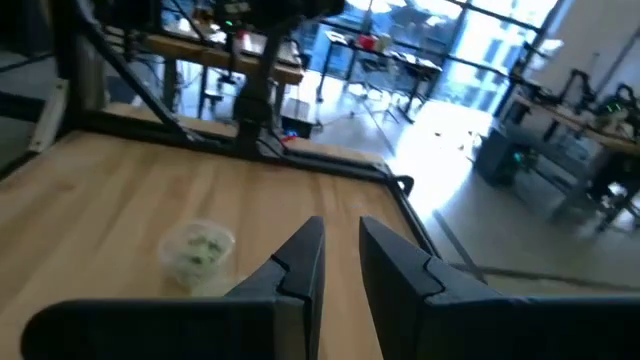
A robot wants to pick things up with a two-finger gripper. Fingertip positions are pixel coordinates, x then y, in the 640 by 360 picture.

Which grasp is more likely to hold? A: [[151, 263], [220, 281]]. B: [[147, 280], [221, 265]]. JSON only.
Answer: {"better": "A", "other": "finger_hits_object"}

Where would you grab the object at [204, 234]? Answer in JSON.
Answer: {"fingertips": [[152, 261], [220, 280]]}

